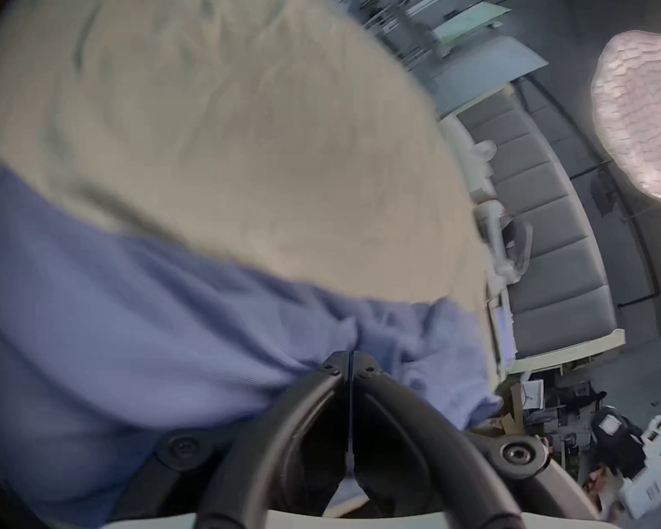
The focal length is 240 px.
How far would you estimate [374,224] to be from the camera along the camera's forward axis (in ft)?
0.87

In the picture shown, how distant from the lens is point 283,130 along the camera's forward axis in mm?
207

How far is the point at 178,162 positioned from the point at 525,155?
105.6cm

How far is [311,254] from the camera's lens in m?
0.19

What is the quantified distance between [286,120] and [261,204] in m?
0.11

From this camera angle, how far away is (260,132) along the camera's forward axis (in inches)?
7.40

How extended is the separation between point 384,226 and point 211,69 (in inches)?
10.15

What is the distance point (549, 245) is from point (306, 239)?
2.710 feet

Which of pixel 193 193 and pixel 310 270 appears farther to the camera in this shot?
pixel 310 270

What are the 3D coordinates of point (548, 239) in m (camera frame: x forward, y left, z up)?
(0.570, -0.721, 0.074)

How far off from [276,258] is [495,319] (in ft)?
1.82

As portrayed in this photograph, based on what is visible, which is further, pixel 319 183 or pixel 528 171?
pixel 528 171

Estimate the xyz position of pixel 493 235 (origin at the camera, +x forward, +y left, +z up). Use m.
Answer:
(0.563, -0.454, 0.076)

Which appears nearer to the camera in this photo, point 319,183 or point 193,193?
point 193,193

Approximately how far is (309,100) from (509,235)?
696mm

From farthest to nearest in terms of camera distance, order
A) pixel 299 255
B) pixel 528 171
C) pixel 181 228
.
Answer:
pixel 528 171 > pixel 299 255 > pixel 181 228

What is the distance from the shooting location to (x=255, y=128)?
0.18m

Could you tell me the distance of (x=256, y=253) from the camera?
155 mm

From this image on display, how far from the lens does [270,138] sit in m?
0.19

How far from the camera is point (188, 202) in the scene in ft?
0.43

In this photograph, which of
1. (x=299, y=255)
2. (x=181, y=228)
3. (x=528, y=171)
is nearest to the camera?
(x=181, y=228)

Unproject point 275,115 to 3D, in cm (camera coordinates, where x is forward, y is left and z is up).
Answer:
(20.6, 5.8, 14.6)

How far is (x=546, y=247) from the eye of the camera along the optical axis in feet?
1.89
